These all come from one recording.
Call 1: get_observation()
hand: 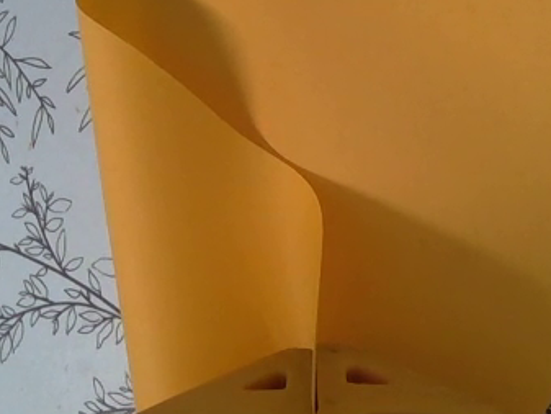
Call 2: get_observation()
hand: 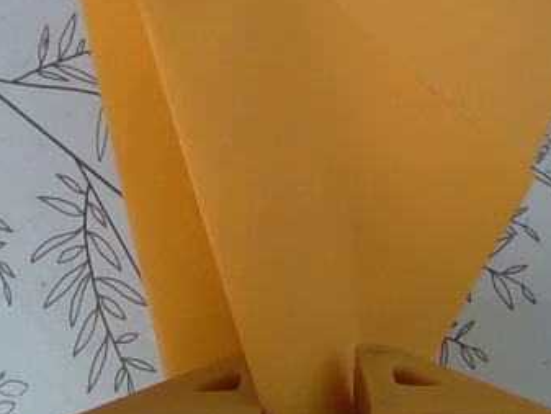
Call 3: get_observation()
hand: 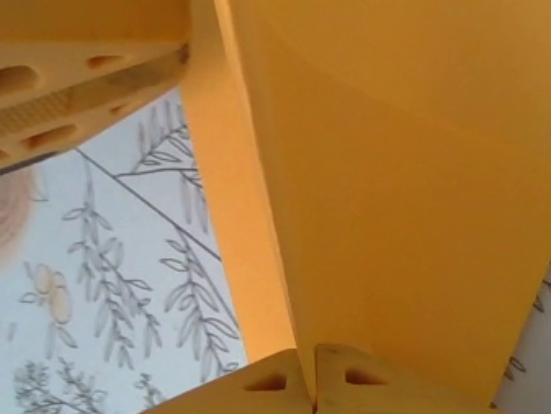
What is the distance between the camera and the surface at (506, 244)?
3.8 in
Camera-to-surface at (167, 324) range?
5.8 in
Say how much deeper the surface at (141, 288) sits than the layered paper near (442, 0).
2.3 in
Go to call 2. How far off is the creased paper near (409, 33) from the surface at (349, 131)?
0.8 in
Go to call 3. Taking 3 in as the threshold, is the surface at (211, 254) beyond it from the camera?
yes
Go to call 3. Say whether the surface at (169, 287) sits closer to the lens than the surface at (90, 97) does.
no
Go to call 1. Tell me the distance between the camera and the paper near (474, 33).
3.5 in
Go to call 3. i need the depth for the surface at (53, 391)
7.0 in
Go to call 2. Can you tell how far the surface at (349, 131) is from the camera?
4.0 in
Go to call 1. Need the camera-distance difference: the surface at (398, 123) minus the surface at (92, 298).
-1.0 in
